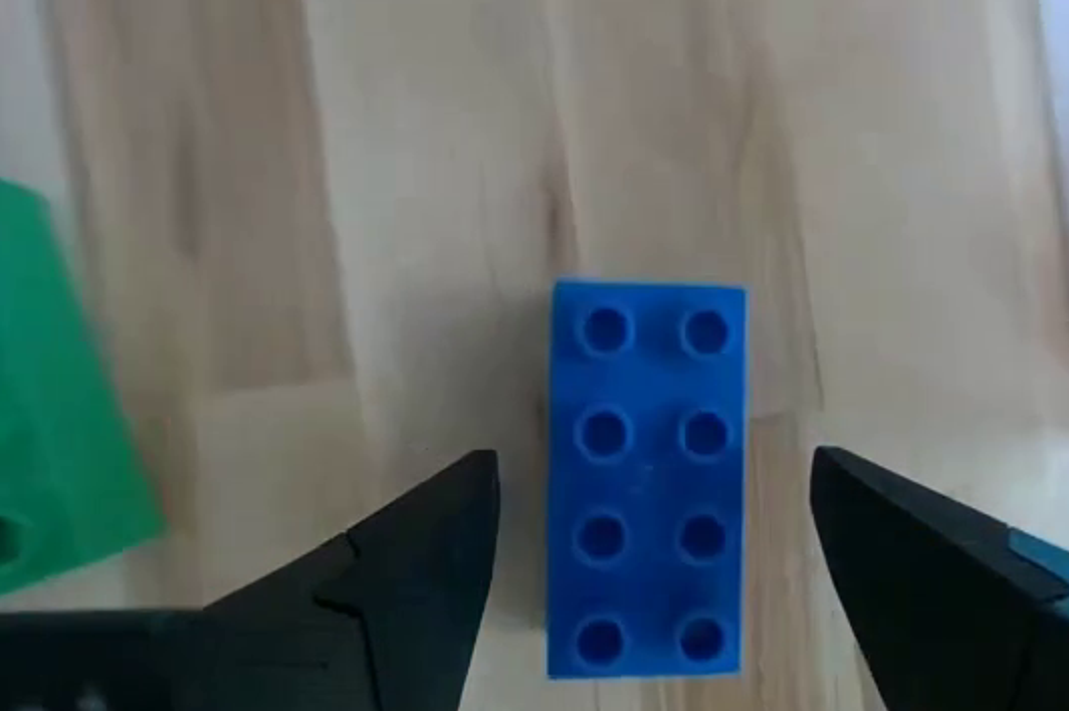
the blue block broader than 2 cm
True or false?
True.
Length of the blue block? [centimeters]
6.1 cm.
